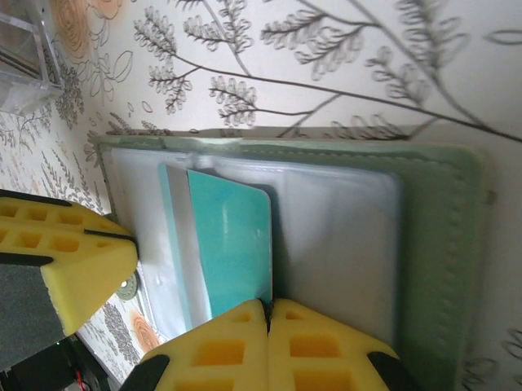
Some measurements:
With respect to the gripper tips, the lateral displacement of the smooth teal credit card at (x=237, y=245) is 0.9 centimetres to the left.
According to the wrist camera, the smooth teal credit card at (x=237, y=245) sits relative to the claw's center line at 1.8 centimetres up.
Along the tool axis, the smooth teal credit card at (x=237, y=245) sits beyond the tool tip by 1.1 centimetres.
